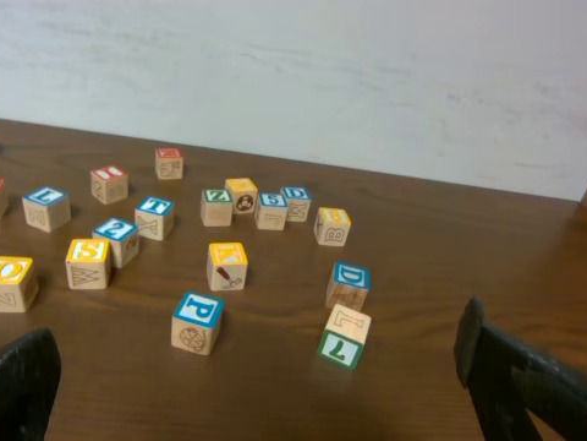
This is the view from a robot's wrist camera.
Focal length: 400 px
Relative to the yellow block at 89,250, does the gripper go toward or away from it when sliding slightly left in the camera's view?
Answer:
toward
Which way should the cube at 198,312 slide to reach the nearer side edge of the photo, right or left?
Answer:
left
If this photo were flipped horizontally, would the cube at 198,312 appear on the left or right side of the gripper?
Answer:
right
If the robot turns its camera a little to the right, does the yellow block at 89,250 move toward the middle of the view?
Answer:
no
